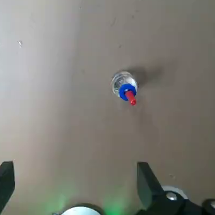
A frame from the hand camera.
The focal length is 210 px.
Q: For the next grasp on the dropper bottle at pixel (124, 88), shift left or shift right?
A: Right
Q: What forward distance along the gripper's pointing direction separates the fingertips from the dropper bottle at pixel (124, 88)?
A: 11.1 in
